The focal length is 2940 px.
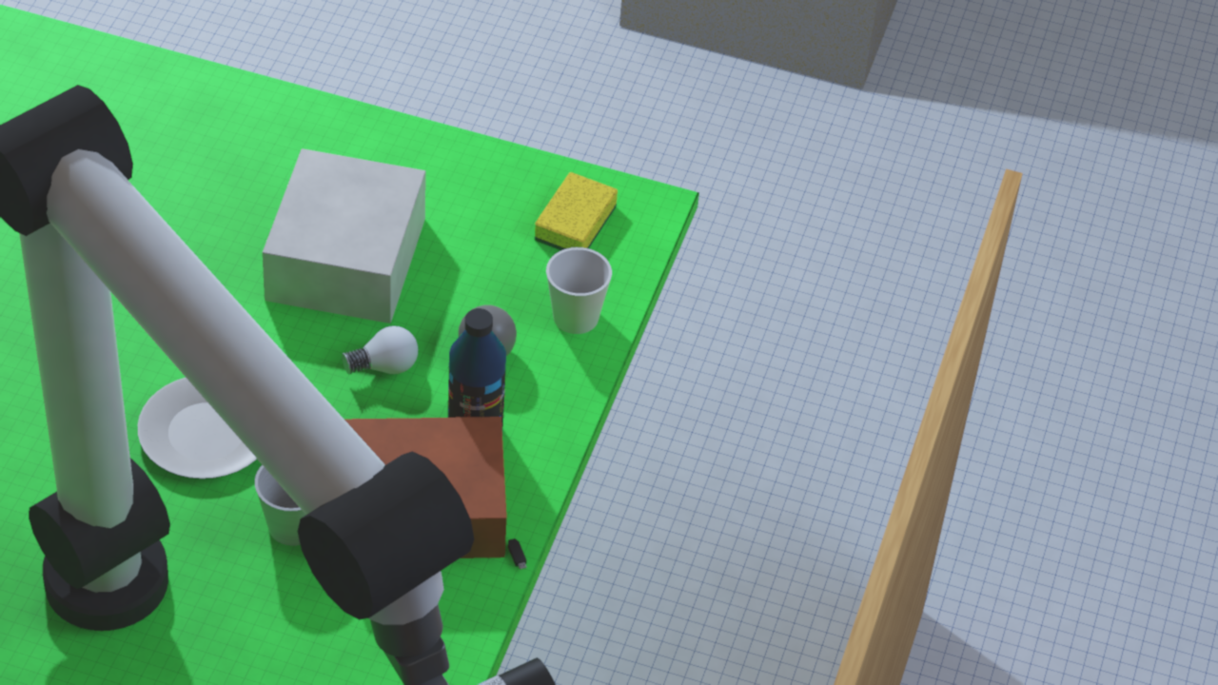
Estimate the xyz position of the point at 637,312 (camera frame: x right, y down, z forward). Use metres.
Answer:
(0.033, -0.035, 3.421)

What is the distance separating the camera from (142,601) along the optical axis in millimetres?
3069

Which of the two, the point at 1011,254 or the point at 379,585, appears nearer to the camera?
the point at 379,585

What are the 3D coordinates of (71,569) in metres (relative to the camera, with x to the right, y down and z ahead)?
(-0.549, 0.232, 3.012)

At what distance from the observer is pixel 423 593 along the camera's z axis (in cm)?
244.9

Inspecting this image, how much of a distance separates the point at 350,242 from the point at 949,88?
1621 mm

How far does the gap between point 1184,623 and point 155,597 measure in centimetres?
158.0

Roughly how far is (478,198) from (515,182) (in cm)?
5.3

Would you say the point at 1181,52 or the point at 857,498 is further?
the point at 1181,52

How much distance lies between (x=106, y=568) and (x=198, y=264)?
1.852 ft

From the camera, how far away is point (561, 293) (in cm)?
333.4

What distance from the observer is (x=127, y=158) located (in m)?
2.65

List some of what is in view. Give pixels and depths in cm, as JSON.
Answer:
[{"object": "cup", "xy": [578, 288], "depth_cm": 341.2}, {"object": "plate", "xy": [189, 434], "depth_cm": 325.8}]

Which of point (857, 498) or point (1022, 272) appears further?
point (1022, 272)

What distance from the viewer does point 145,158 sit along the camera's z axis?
11.624 ft

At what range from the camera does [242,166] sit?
354.3cm

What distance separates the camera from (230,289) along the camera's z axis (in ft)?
11.19

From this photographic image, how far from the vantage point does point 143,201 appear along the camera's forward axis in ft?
8.55
